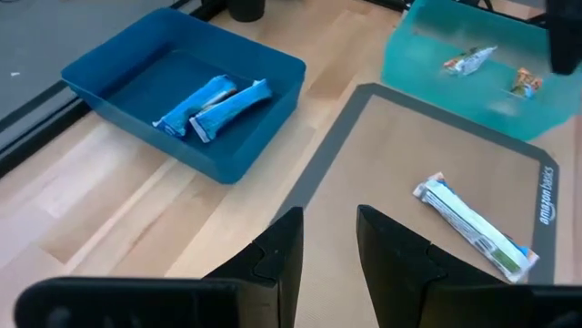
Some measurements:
The image puts the spot at pixel <315, 253> at a depth of 31.7 cm.
The camera's distance to the spot at pixel <45, 160> comes out to 36.0 cm.
From the camera, the spot at pixel <193, 99> is more distant than the spot at pixel <393, 269> by 31.3 cm.
Relative to the camera, the spot at pixel <358, 73> sits at a depth of 48.1 cm.
In this image, the depth of the spot at pixel <385, 140> is roughly 40.6 cm.
The image puts the spot at pixel <237, 188> at a depth of 35.6 cm.
The vector from the spot at pixel <393, 269> to the spot at pixel <193, 99> has a length of 36.7 cm.
